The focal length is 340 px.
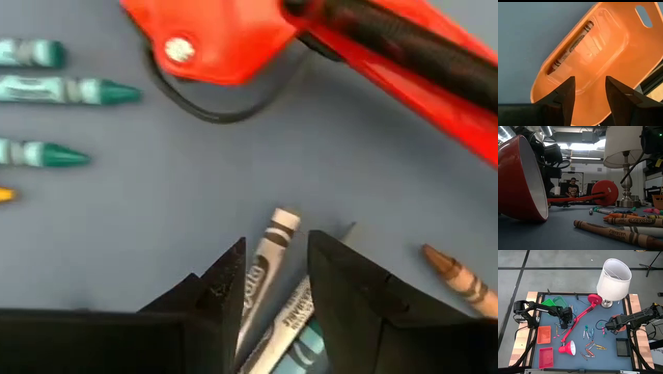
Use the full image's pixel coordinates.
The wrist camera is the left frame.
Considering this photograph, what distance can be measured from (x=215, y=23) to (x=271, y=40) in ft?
0.049

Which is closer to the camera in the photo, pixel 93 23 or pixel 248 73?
pixel 248 73

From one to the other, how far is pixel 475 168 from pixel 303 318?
8.1cm

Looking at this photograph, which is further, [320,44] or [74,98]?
[74,98]

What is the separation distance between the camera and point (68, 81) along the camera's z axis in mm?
109

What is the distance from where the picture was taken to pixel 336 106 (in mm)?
118

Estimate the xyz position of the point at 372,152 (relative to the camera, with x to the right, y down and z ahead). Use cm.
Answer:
(4.3, -1.2, 11.9)

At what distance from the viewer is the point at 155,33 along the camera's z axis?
88 mm

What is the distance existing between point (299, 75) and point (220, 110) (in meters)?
0.030

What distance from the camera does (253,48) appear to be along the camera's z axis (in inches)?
3.39

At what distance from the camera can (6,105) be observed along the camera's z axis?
113 mm

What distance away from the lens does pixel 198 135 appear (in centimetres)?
11.6

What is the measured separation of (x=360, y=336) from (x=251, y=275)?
51 millimetres

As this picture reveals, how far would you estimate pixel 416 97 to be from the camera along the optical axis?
0.286 feet

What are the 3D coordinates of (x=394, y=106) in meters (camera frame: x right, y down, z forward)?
(0.051, -0.028, 0.120)

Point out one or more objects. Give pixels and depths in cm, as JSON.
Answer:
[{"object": "white crayon", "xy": [269, 258], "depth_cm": 11.4}]

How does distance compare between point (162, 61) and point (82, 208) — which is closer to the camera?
point (162, 61)

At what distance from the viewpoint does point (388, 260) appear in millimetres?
119
